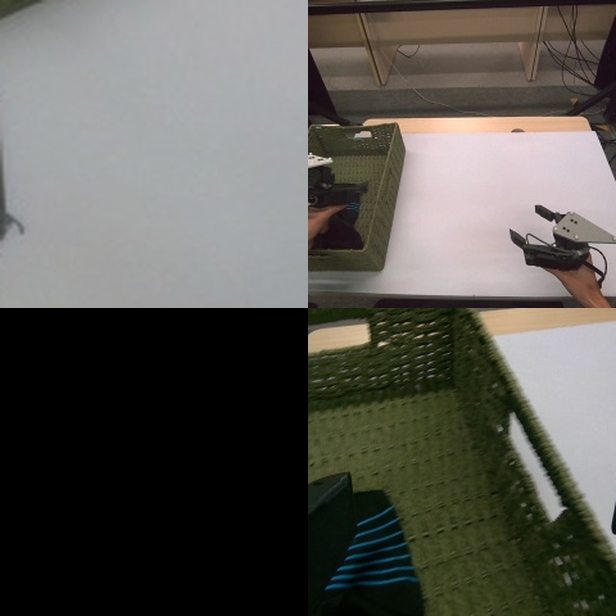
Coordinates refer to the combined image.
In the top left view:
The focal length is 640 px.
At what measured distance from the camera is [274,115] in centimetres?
35.3

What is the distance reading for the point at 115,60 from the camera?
0.402 meters

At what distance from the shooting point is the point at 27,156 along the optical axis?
335mm

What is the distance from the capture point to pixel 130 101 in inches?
14.48

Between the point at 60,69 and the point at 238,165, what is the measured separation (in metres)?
0.138

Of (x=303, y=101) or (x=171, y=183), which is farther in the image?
(x=303, y=101)

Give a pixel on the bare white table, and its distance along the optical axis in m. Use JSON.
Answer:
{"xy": [265, 48], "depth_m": 0.406}

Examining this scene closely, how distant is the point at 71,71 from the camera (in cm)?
39.5

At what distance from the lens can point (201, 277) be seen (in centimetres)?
27.2

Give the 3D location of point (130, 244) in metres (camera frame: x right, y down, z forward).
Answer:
(-0.010, 0.039, 0.288)

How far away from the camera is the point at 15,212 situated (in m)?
0.306

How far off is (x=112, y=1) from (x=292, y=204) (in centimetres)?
23.0

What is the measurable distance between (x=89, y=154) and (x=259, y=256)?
0.106m

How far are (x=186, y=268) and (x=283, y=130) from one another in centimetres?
10.6

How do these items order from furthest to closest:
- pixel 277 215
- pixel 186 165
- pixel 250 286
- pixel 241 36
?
pixel 241 36
pixel 186 165
pixel 277 215
pixel 250 286

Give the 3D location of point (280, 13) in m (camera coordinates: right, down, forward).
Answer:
(0.090, -0.100, 0.441)

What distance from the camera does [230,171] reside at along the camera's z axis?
0.321 m

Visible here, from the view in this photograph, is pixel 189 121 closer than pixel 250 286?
No
